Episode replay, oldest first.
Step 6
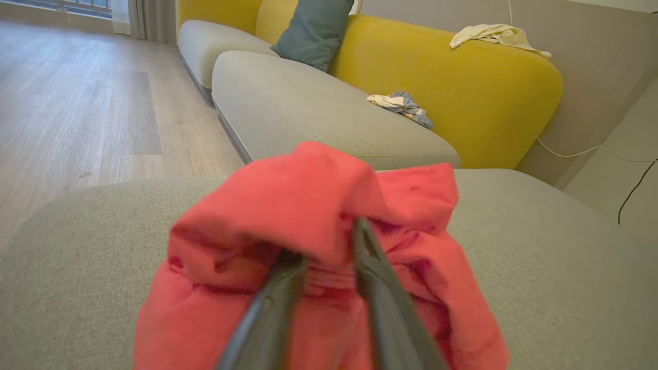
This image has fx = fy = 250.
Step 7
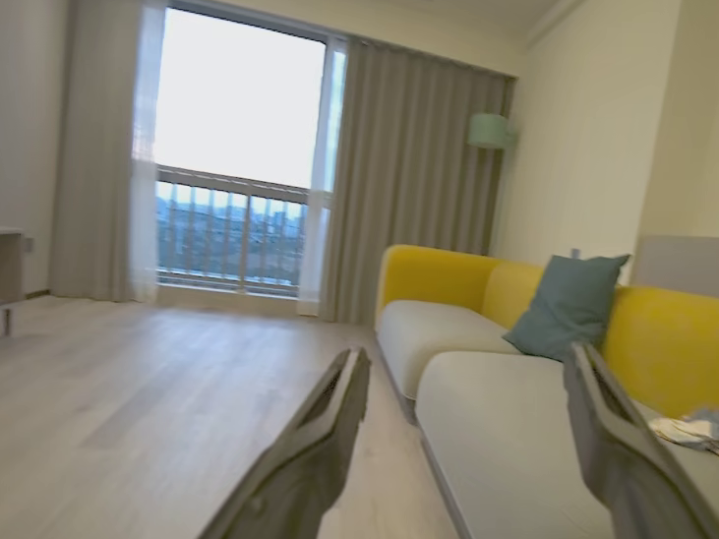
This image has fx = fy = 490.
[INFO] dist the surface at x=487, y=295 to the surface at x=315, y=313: 141.7 centimeters
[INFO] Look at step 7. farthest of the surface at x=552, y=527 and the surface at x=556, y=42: the surface at x=556, y=42
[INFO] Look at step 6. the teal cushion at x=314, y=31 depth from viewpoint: 133.1 centimeters
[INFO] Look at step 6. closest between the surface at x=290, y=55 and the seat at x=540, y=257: the seat at x=540, y=257
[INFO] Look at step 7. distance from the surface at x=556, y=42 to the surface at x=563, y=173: 96.2 centimeters
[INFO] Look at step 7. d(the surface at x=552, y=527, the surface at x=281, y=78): 349.5 centimeters
